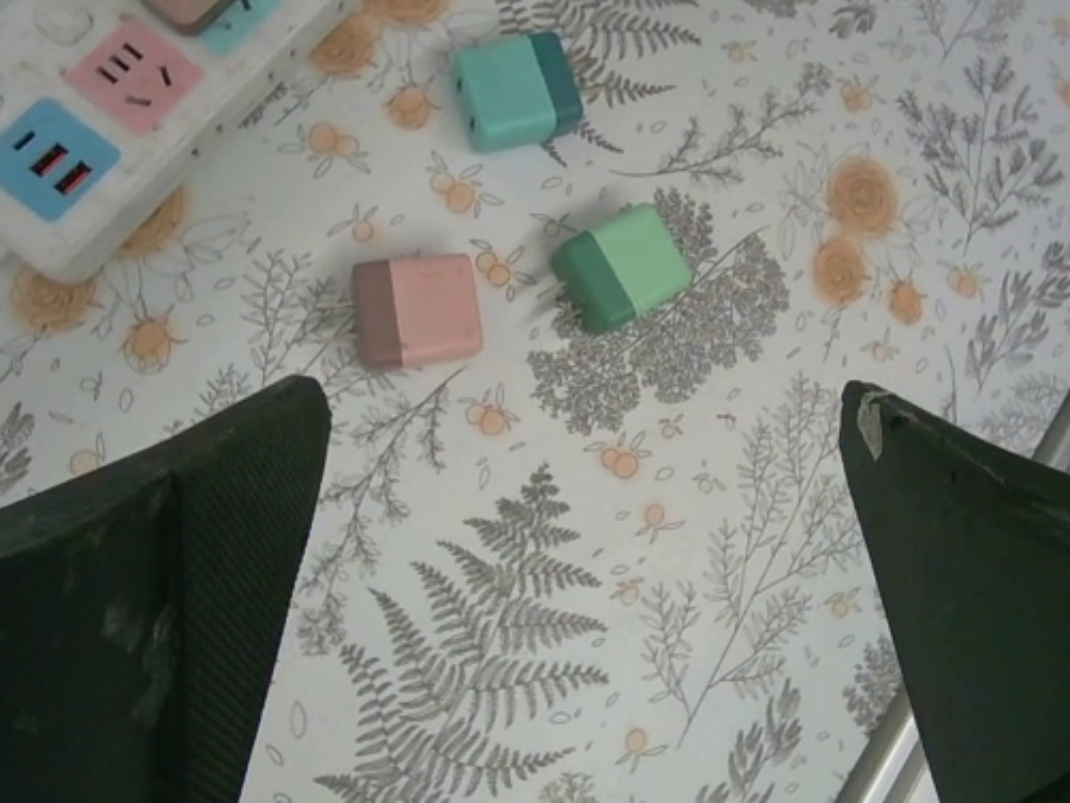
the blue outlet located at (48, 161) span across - 3.4 centimeters.
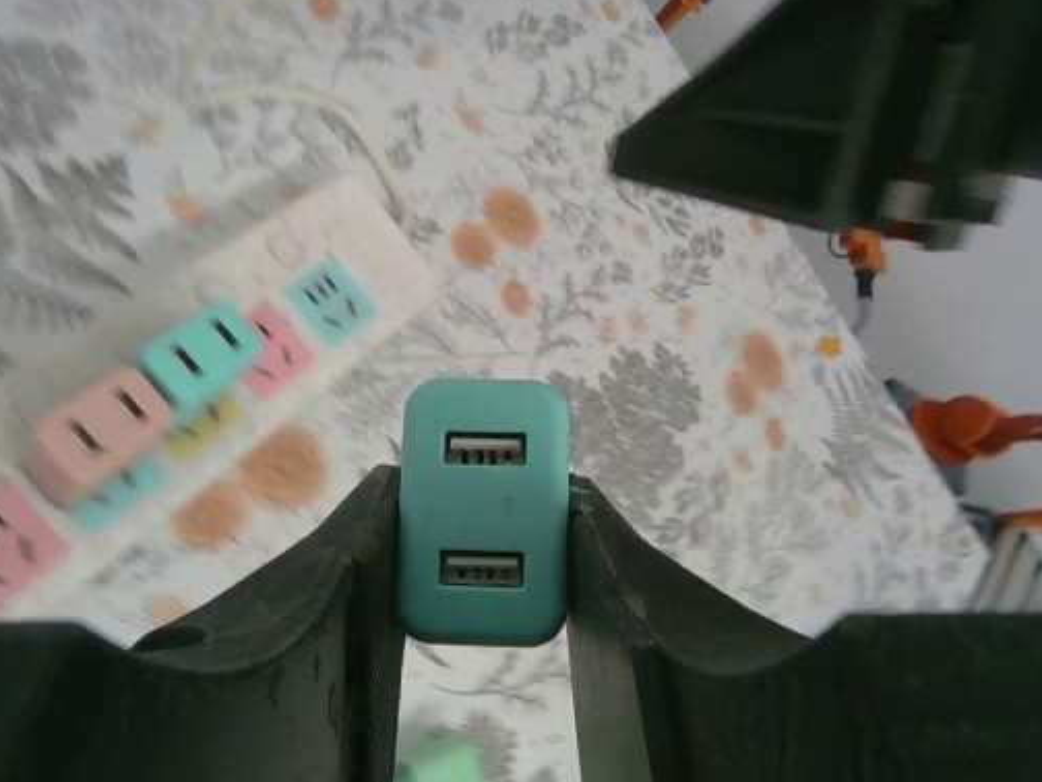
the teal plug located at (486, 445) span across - 2.6 centimeters.
